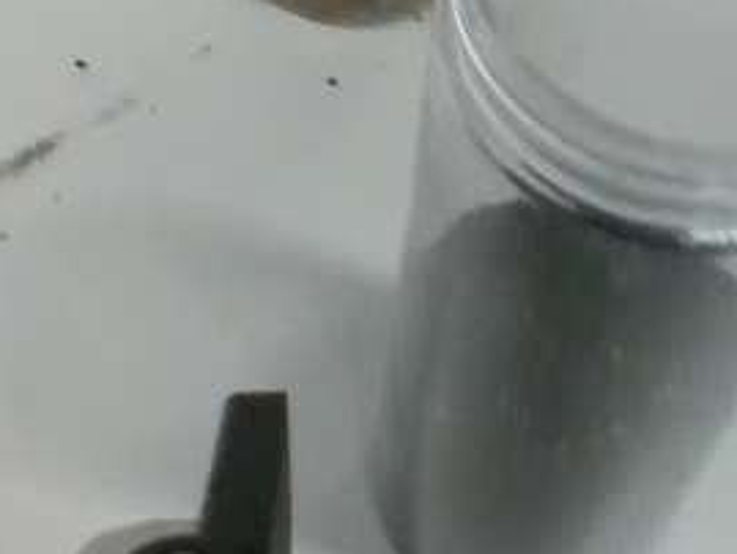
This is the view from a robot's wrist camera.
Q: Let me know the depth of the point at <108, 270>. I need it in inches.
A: Roughly 14.9 in from the viewpoint.
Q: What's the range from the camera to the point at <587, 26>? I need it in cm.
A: The depth is 19.9 cm.
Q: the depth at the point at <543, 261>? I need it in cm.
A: Looks like 21.9 cm.
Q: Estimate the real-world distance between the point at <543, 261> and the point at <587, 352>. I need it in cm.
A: They're about 2.2 cm apart.
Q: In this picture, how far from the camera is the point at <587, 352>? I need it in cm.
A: It's about 23.6 cm away.
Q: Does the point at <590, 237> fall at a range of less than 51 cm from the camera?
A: yes
